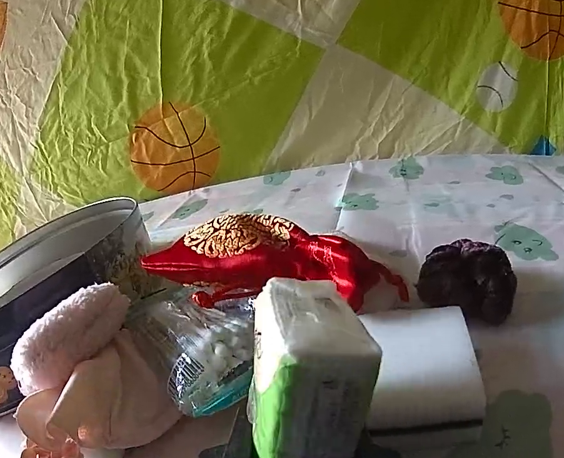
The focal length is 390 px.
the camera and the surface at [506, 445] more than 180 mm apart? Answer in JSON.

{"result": false}

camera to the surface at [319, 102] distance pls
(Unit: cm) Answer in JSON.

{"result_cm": 49.3}

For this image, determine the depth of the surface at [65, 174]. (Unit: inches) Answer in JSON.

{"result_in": 23.3}

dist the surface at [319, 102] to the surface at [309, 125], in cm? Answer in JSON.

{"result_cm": 3.7}

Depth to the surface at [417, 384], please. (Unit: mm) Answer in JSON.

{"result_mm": 120}

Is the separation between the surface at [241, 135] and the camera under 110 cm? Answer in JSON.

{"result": true}

